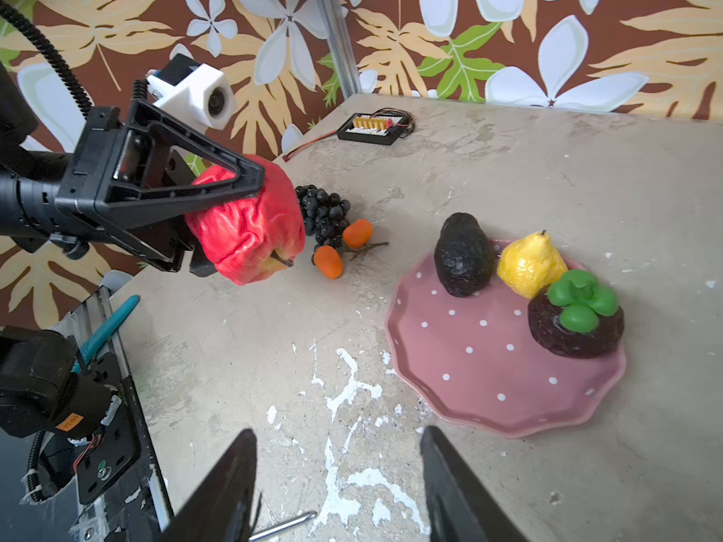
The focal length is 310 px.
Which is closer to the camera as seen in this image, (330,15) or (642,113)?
(642,113)

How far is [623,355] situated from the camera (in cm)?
25.5

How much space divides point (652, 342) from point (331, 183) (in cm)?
46.2

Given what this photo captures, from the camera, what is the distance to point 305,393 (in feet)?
1.098

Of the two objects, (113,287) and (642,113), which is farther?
(113,287)

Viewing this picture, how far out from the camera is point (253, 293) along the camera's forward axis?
1.489 feet

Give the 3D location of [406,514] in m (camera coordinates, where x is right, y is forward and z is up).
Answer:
(0.034, 0.251, -0.181)

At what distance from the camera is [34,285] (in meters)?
0.508

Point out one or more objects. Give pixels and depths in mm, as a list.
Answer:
- red apple (249, 234): 169 mm

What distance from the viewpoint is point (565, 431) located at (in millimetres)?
257

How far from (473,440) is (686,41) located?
0.505 meters

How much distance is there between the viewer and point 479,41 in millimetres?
553

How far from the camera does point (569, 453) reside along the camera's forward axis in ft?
0.813

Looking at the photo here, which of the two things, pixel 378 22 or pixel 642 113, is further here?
pixel 378 22

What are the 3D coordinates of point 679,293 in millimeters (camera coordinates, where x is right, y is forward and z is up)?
(277, 297, -19)

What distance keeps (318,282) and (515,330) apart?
24.2 centimetres

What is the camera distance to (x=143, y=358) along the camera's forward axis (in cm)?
43.7

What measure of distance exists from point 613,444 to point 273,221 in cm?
28.6
